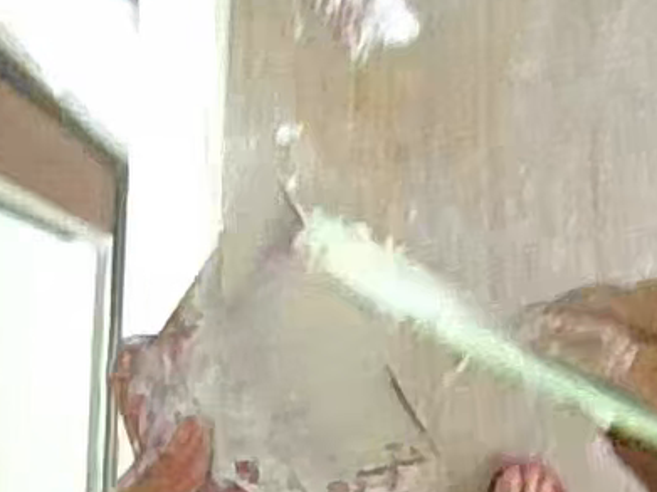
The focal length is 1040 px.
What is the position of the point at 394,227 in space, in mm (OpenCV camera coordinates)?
(73, -21, 1155)

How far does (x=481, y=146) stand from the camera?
116.1 cm

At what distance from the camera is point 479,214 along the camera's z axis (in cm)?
115.8

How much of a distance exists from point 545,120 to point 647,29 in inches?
6.32

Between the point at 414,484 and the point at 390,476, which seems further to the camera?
the point at 414,484

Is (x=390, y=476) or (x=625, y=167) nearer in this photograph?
(x=390, y=476)

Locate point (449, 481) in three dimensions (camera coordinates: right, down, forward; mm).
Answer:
(130, 252, 1106)

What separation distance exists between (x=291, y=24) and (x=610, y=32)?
1.198 feet

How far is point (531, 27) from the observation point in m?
1.173

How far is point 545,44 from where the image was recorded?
1.169m

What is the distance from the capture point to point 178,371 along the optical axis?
0.430 meters

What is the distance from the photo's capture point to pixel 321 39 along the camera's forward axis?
3.884 feet

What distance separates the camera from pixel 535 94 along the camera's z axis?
1160mm

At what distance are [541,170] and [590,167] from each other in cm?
5.6

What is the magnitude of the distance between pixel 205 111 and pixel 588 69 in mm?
437

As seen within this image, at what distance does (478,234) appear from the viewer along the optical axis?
45.50 inches

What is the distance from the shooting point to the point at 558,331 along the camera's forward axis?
0.305m

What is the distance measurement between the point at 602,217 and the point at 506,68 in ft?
0.655

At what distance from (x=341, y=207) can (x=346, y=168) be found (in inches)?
1.75

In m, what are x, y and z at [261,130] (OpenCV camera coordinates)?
(-0.076, -0.131, 1.175)

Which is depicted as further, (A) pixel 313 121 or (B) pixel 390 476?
(A) pixel 313 121
